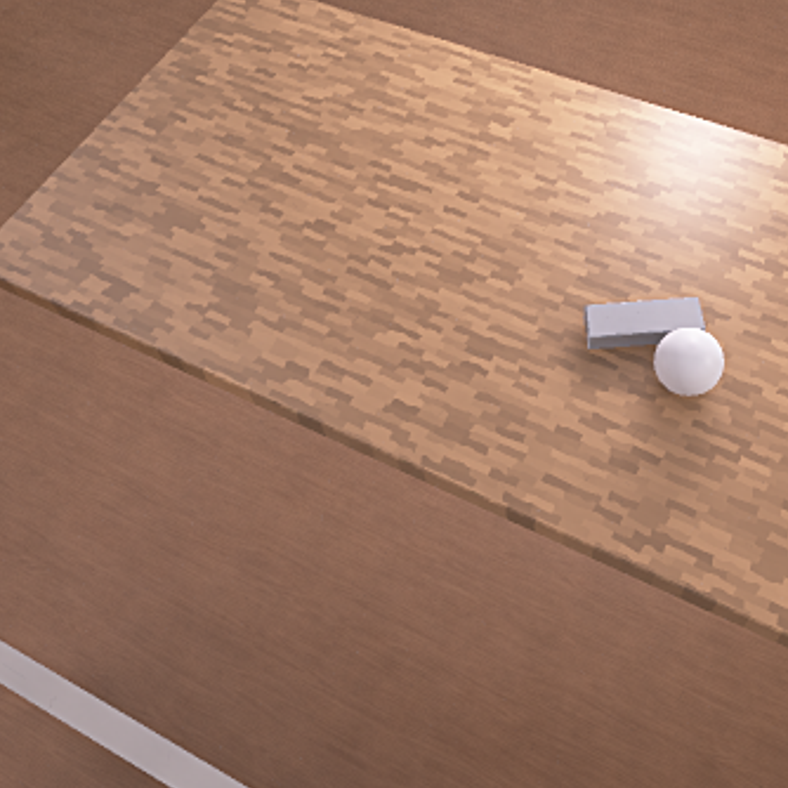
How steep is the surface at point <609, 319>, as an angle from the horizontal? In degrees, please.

0

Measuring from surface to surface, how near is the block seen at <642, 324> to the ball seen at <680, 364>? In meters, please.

0.010

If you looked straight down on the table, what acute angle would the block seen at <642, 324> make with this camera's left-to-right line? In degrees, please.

1

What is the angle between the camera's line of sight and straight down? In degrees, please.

30

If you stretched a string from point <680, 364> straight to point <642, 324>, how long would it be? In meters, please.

0.080

